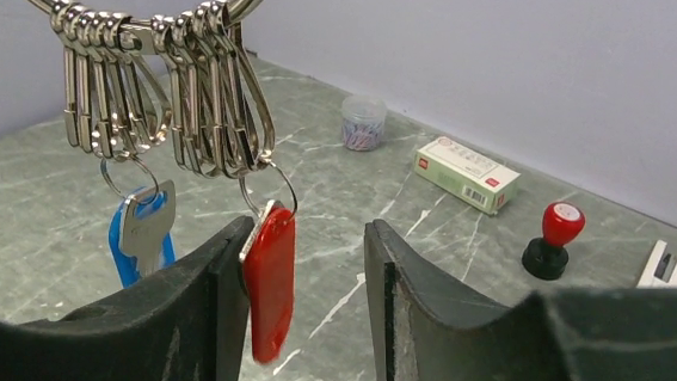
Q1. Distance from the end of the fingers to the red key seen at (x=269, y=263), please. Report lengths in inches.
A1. Around 1.2 in.

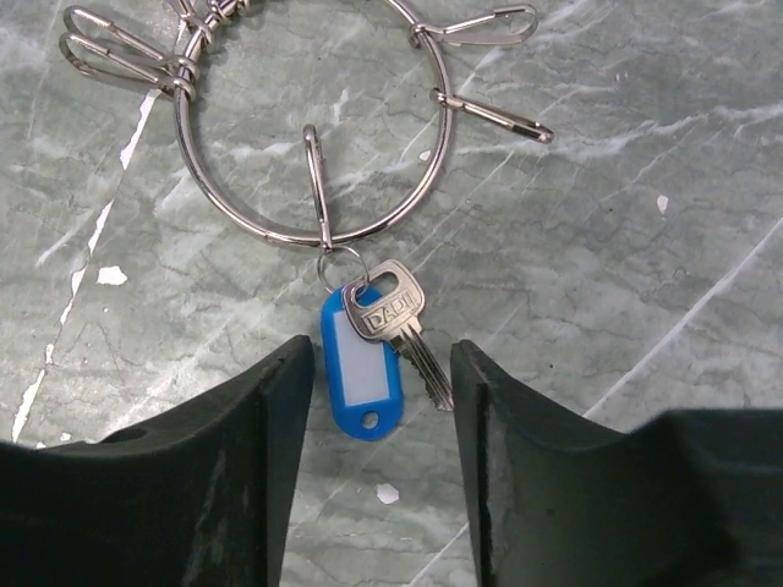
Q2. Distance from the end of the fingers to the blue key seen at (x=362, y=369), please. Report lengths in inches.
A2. Around 0.5 in.

